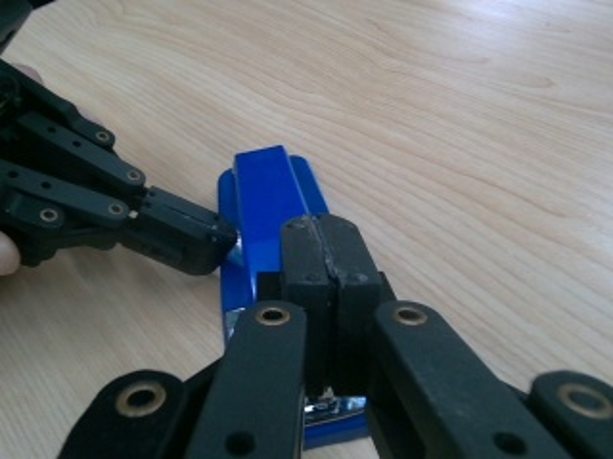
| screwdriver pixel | Can't see any screwdriver. |
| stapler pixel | (265, 196) |
